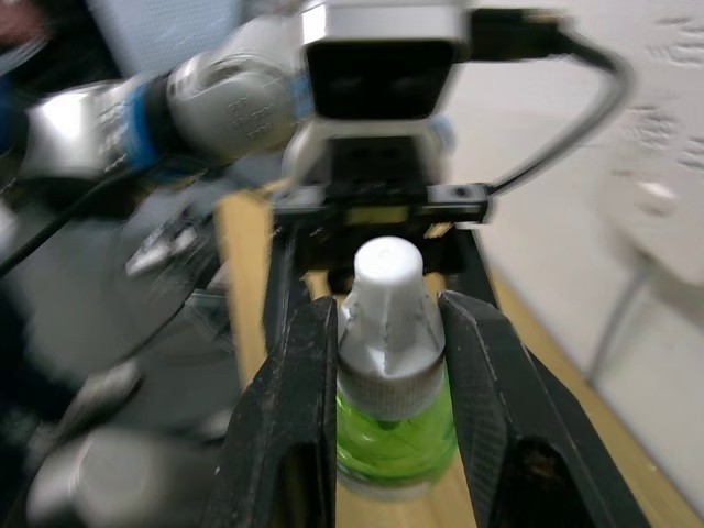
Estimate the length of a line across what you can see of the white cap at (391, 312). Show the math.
True span ≈ 4.1 cm
Edge pixels: (391, 237), (391, 420)
Span in pixels = 420 − 237 = 183 px
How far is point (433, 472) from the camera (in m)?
0.108
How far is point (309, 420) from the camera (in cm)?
6.1
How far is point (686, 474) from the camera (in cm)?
29.8
